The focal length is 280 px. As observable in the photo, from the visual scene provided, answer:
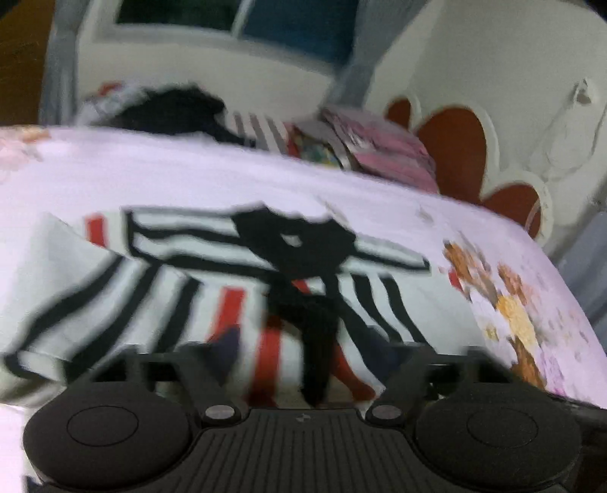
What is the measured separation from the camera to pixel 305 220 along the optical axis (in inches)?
13.59

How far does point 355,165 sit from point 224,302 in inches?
34.49

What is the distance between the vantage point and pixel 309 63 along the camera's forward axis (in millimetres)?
1478

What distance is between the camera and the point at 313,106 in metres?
1.671

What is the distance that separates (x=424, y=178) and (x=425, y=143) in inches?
20.61

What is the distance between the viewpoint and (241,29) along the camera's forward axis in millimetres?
1227

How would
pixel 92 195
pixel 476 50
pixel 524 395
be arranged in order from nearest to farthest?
pixel 524 395 → pixel 92 195 → pixel 476 50

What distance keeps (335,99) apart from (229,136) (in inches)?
36.17

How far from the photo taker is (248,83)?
1.455m

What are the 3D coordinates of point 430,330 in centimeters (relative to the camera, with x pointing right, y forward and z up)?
(13.2, 26.7, -7.0)

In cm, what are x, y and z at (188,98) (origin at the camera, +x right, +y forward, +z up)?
(-47.7, 96.0, 68.3)

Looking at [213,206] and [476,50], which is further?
[476,50]

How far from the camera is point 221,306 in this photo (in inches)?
8.09

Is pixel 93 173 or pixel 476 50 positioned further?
pixel 476 50

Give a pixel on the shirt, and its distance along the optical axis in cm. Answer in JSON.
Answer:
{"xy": [189, 288], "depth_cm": 20.8}

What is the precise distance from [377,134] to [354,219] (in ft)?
2.504

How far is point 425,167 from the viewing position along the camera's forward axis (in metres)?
1.090

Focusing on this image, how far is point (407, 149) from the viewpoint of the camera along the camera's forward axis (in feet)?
3.430
